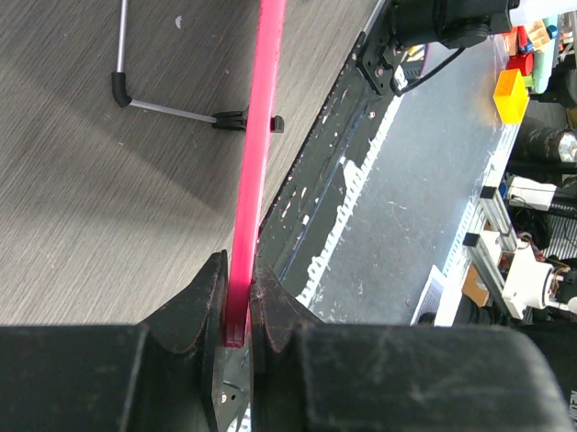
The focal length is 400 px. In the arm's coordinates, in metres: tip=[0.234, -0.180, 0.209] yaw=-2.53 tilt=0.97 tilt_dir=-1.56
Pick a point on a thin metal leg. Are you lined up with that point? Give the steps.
Thin metal leg: at (137, 104)
Spot straight below the gripper: (74, 213)
Offset right in the image ≈ 0.052 m
Offset up in the image ≈ 0.084 m
Image right, in the arm's axes = (cos(yaw), sin(yaw)) = (cos(-2.53), sin(-2.53)) = (-0.819, -0.574)
Image up, in the arm's axes = (-sin(yaw), cos(yaw)) = (0.574, -0.819)
Move = offset right × image right + offset up × image up = 0.052 × (-0.819, -0.574) + 0.084 × (0.574, -0.819) = (0.006, -0.099) m
New position = tip + move = (0.234, -0.180) + (0.006, -0.099) = (0.240, -0.279) m
Length of the move = √(0.006² + (-0.099)²) = 0.099 m
Lined up (within 0.02 m)? 0.099 ≥ 0.02, so no
